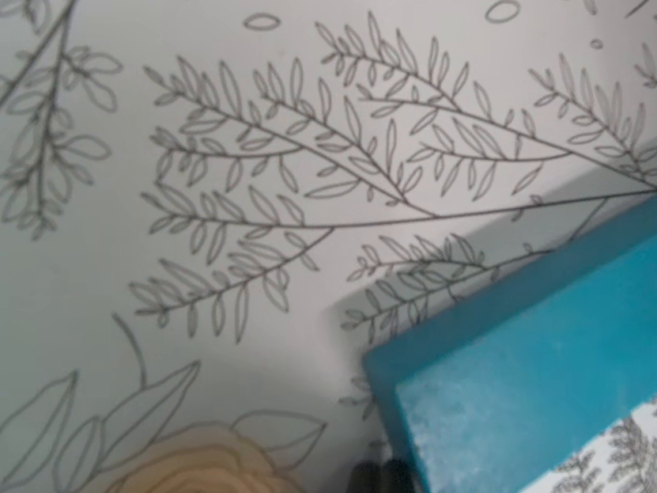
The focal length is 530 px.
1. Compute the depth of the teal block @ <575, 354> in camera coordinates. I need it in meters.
0.095 m.
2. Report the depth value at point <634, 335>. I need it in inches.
The depth is 3.9 in.
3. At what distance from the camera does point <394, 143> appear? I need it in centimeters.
9.5 cm or so.
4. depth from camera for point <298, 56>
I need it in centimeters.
That's 8.8 cm.
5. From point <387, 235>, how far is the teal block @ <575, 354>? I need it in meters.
~0.039 m
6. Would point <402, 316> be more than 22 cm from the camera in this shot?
no
